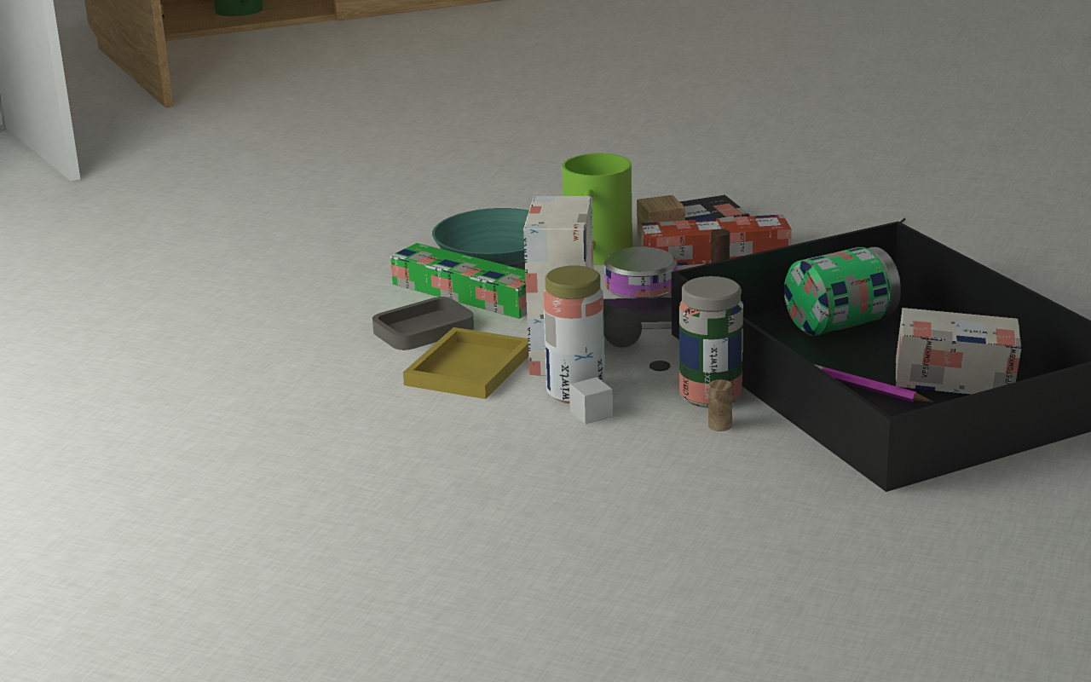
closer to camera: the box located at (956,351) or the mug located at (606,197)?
box

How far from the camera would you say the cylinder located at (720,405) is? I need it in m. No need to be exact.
1.7

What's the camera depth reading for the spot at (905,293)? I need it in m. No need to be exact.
2.0

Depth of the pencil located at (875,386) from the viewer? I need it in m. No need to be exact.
1.8

